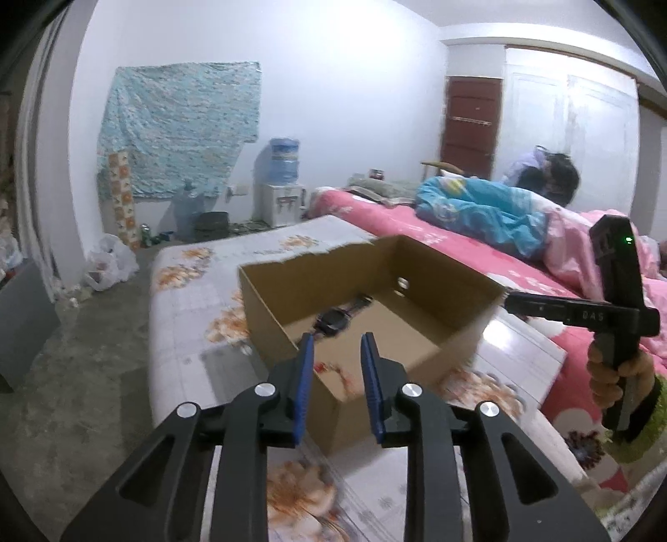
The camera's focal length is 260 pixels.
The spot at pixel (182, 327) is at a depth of 0.34 metres.
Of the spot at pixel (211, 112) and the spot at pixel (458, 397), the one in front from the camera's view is the spot at pixel (458, 397).
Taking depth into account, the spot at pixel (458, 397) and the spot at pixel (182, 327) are 0.40 metres apart.
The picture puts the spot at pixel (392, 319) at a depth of 0.42 metres.
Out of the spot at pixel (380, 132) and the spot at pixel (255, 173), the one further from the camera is the spot at pixel (380, 132).
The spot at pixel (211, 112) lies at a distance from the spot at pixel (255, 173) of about 0.65 metres.
